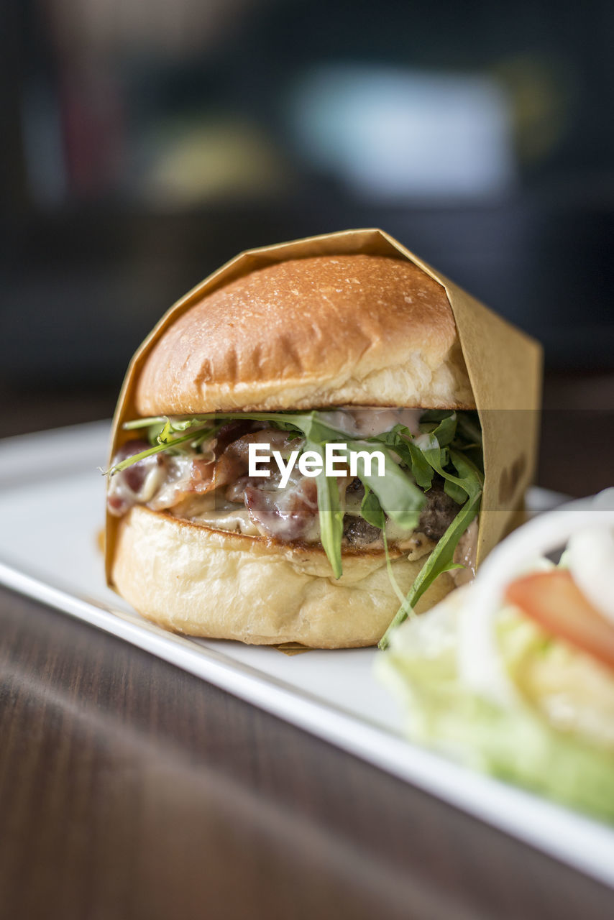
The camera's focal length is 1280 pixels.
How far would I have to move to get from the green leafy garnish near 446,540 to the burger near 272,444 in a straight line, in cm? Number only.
5.9
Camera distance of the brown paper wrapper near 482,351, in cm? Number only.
39.0
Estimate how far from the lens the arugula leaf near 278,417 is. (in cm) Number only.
36.7
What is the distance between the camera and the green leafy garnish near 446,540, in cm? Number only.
37.5
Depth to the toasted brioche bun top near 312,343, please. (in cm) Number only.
35.7
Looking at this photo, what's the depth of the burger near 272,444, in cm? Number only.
38.0
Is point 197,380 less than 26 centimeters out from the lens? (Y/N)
N
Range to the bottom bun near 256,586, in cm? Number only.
36.9
